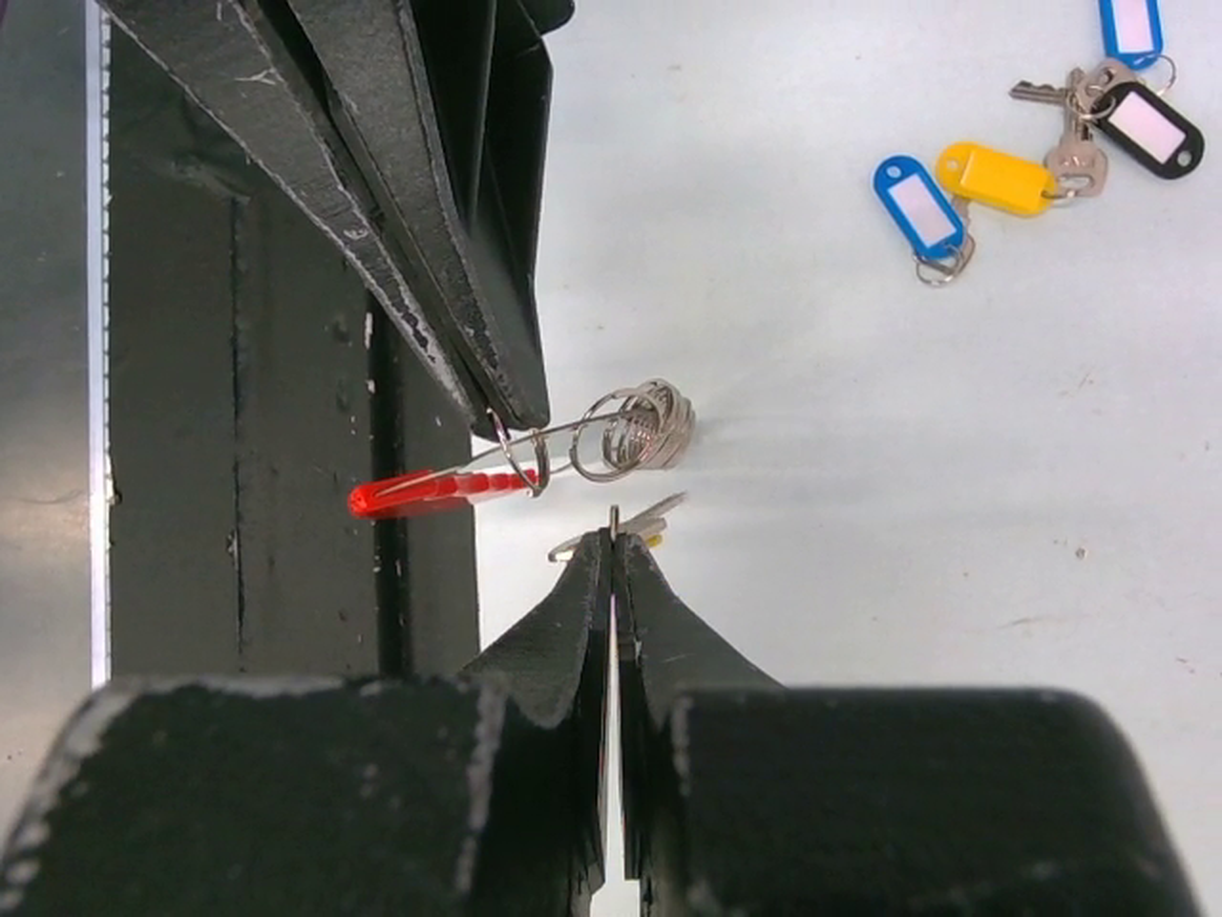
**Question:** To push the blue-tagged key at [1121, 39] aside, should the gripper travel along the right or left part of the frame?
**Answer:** right

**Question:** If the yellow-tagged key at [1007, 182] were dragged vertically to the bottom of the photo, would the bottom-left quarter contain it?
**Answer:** no

